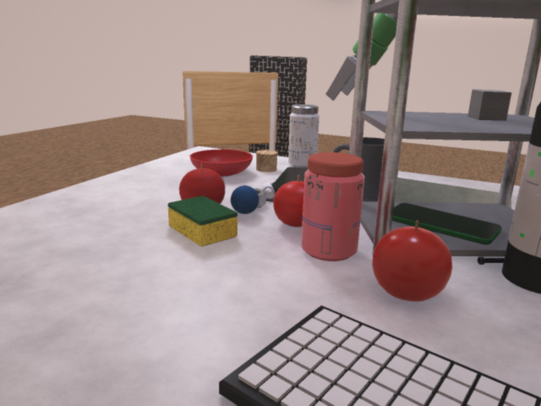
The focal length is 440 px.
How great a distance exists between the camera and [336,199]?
488 millimetres

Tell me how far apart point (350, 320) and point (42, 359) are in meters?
0.247

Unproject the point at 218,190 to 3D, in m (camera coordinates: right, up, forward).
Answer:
(-0.075, 0.018, 0.646)

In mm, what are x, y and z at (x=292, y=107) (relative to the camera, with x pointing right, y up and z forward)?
(47, 197, 913)

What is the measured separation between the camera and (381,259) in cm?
42.2

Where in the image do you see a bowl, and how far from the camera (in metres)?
(222, 157), 0.929 metres

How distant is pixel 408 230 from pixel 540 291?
164mm

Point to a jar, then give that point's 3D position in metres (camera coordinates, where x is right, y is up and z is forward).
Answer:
[303, 134], at (0.068, 0.143, 0.911)

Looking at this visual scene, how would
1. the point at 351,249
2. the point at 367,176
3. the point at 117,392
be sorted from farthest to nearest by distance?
the point at 367,176, the point at 351,249, the point at 117,392

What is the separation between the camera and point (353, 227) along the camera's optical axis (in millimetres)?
507

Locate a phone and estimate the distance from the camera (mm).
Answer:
(447, 223), 597 mm

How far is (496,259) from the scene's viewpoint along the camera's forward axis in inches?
20.36

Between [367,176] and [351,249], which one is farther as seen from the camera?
[367,176]

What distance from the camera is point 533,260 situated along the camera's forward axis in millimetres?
452

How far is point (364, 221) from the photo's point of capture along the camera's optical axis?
24.48 inches

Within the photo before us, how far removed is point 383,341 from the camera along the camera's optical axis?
1.140ft

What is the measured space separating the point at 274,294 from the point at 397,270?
12.4 centimetres

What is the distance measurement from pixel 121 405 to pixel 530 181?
0.425 m

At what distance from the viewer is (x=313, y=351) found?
1.104ft

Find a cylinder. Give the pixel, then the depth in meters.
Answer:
[266,161], 0.891 meters

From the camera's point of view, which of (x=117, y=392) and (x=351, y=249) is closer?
(x=117, y=392)
